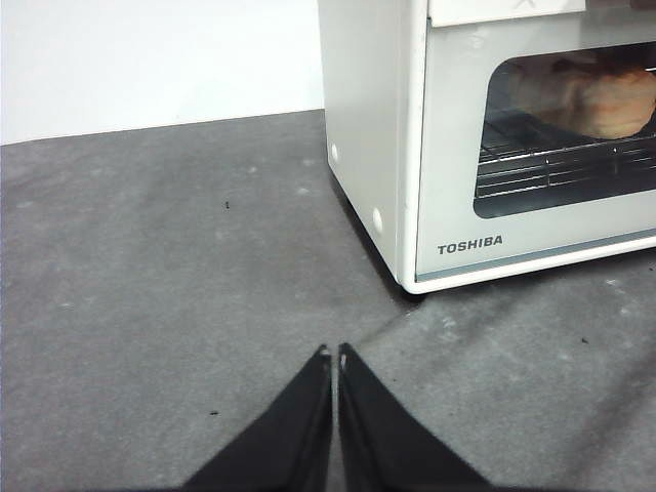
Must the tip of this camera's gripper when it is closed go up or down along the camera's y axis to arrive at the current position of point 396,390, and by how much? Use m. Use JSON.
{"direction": "down", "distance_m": 0.052}

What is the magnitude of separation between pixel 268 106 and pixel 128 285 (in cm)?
40.4

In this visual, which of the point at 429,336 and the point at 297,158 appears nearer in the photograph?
the point at 429,336

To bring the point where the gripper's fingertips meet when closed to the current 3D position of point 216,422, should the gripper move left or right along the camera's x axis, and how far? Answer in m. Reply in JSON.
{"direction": "left", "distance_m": 0.062}

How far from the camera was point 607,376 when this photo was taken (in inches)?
10.08

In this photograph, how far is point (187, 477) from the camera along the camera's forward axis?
0.220 metres

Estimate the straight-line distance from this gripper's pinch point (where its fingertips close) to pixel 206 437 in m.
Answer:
0.142

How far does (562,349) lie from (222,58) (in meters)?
0.553

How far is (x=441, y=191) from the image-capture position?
0.820 ft

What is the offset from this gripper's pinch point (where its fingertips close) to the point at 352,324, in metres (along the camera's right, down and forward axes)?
(0.011, 0.024, 0.169)

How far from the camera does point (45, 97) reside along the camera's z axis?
0.621 metres

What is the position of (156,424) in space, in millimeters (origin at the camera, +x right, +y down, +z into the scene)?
(-94, 94, 246)

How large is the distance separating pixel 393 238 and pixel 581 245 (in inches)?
4.91

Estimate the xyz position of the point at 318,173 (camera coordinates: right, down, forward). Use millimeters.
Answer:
(-19, -80, 506)

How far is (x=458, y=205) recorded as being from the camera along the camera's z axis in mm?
258

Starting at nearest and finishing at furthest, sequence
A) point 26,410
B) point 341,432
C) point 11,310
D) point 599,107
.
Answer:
point 341,432 → point 26,410 → point 599,107 → point 11,310

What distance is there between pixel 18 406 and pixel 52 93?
0.504 meters

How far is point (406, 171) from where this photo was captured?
239 mm

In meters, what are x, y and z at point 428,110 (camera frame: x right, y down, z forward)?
(0.044, -0.065, 0.222)

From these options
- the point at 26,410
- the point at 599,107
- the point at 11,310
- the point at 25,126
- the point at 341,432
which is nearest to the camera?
the point at 341,432

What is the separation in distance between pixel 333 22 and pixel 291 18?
330 mm

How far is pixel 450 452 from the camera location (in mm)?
73

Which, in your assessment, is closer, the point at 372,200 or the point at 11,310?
the point at 372,200

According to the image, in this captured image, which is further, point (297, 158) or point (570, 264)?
point (297, 158)

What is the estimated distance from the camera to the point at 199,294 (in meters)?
0.337

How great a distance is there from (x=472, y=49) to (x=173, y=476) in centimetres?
24.1

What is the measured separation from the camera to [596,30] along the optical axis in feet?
0.718
